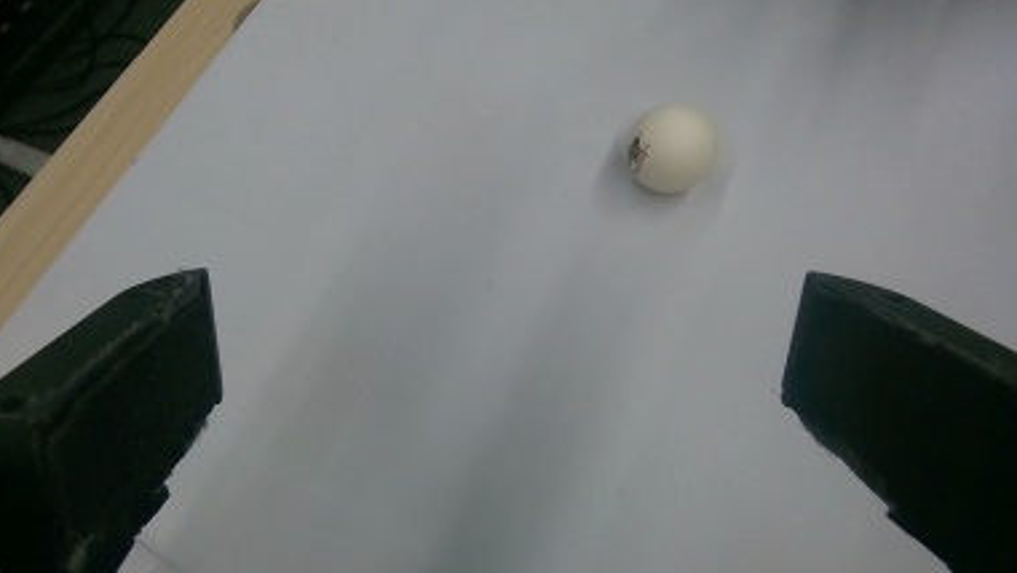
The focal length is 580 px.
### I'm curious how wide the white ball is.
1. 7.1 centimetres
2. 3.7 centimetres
2

